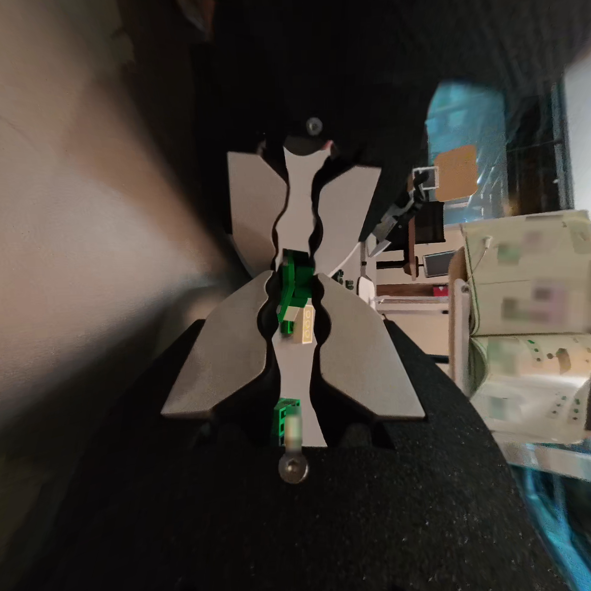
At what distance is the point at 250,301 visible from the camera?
10.3 centimetres

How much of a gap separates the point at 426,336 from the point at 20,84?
4.010 m

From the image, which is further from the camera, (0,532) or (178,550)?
(0,532)

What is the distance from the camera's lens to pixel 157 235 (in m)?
0.106

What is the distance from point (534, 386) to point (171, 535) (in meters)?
0.525

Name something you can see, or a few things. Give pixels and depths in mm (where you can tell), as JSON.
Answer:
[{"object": "cream studded brick", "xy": [307, 324]}, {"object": "green block", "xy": [280, 419]}, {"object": "white counter", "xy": [295, 377], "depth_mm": 222}]

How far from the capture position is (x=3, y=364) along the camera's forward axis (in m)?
0.067

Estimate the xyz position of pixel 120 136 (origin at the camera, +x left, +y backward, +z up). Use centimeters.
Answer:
(6.6, -9.4, 6.0)

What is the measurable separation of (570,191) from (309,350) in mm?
4438

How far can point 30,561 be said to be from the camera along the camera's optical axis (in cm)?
7.0

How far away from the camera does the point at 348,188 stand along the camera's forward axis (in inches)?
4.54

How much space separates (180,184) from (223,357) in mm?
88

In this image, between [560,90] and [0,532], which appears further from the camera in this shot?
[560,90]

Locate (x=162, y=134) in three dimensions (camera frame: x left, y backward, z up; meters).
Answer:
(0.059, -0.109, 0.071)

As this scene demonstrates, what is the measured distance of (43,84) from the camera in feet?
0.244

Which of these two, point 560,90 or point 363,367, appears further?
point 560,90

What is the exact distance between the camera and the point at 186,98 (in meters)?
0.121

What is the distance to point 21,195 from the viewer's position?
7.0 cm
